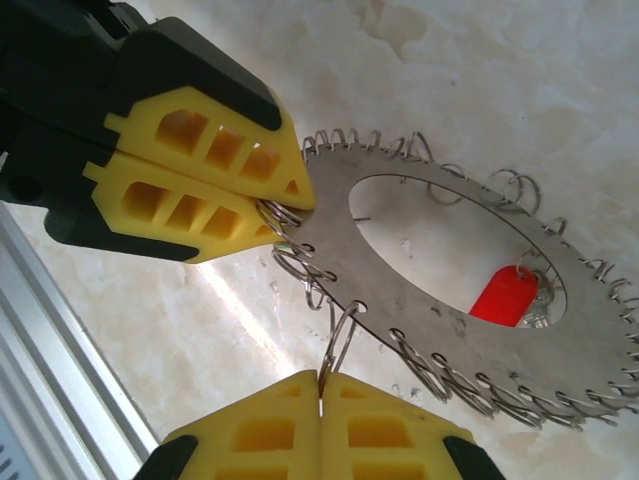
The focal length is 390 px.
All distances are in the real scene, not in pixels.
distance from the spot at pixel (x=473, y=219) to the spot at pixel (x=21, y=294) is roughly 30.8cm
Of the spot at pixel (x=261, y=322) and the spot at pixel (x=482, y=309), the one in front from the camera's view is the spot at pixel (x=482, y=309).
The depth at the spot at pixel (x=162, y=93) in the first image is 8.1cm.
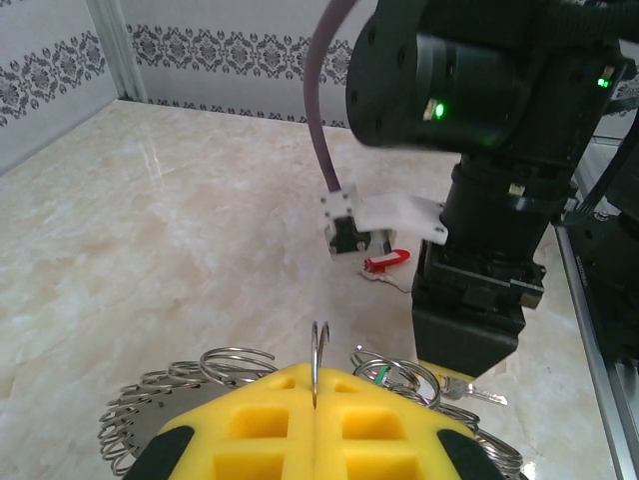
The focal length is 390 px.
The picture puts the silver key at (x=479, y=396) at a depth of 30.0cm.
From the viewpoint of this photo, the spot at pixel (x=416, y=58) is 14.3cm away.
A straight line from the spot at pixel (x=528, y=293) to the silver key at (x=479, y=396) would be 13.8cm long.
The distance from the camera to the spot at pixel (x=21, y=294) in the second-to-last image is 27.9cm.
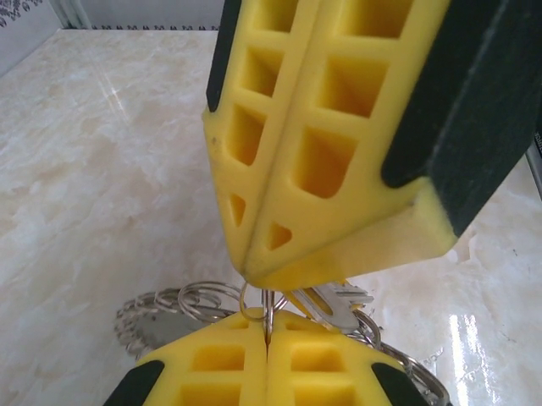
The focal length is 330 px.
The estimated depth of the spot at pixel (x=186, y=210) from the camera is 31.5cm.
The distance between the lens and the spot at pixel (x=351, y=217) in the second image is 23.9cm.
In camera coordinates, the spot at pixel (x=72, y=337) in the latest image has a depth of 24.9cm.
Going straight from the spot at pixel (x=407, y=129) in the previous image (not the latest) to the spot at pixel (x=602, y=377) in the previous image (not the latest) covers 29.2cm.
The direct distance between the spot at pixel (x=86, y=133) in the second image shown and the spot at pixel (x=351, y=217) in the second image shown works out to 56.0cm.
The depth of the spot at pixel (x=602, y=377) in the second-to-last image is 31.1cm.
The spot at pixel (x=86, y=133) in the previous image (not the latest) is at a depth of 61.7cm.
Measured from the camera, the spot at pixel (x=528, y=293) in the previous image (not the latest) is 19.9cm away.
